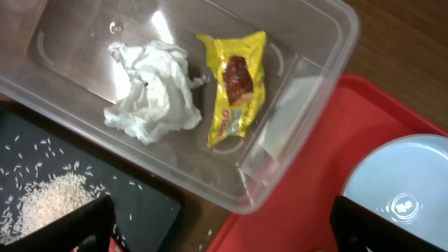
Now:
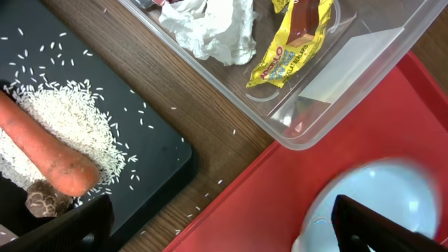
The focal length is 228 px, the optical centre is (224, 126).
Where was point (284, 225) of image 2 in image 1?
out of view
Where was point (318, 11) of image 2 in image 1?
[249, 73]
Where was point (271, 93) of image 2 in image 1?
[237, 143]
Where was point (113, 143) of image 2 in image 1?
hidden
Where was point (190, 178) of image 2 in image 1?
[181, 235]
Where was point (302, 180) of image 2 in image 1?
[288, 216]
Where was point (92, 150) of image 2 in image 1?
hidden
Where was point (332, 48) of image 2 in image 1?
[284, 88]
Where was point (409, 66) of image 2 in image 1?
[364, 87]
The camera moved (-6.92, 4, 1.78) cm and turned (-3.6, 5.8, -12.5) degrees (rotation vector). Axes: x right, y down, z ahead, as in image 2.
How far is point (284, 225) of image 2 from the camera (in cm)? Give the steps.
Match in image 1: out of view, so can't triangulate
Estimated depth ≈ 28.7 cm
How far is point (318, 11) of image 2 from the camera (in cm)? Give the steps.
Match in image 1: (249, 73)
Lens distortion: small
Without the rotation = (249, 73) rotated by (3.6, -5.8, 12.5) degrees = (239, 63)
Shift in x = 239 - 318 = -79 px
Pixels from centre = 239 - 224 = 15 px
Depth = (focal length * move right - pixels from centre * move ahead) / shift = (228 * (-6.92) - 15 * 1.78) / (-79) = (-1577.76 - 26.7) / (-79) = -1604.46 / (-79) = 20.3 cm
